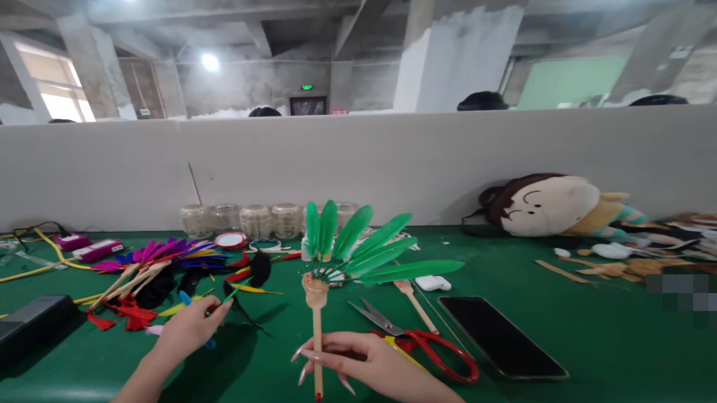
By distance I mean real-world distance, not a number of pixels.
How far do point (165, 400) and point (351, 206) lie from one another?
62.8cm

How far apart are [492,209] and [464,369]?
601mm

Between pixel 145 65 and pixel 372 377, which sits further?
pixel 145 65

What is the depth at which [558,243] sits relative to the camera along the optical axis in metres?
0.815

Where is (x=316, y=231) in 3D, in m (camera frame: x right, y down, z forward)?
(-0.046, 0.045, 0.294)

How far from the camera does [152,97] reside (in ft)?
19.479

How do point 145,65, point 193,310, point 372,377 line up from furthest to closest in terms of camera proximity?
point 145,65 → point 193,310 → point 372,377

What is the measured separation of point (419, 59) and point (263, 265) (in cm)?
209.6

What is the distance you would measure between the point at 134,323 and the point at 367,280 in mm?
386

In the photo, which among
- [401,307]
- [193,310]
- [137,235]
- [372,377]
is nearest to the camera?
[372,377]

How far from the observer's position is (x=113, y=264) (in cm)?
47.5

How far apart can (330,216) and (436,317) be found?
0.302 m

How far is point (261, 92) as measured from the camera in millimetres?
6853

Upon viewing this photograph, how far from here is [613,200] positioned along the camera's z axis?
32.53 inches

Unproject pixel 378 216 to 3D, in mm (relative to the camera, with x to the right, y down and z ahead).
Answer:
(50, 62, 811)

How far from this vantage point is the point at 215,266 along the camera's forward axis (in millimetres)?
518

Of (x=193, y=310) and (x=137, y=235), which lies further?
(x=137, y=235)

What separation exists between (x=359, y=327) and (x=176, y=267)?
0.407m

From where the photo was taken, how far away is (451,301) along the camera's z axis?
0.483 metres

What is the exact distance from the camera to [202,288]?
16.95 inches

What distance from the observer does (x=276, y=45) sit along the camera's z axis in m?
5.509

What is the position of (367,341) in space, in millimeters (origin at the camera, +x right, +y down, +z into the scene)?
(10, 183, 254)

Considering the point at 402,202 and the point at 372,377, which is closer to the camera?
the point at 372,377
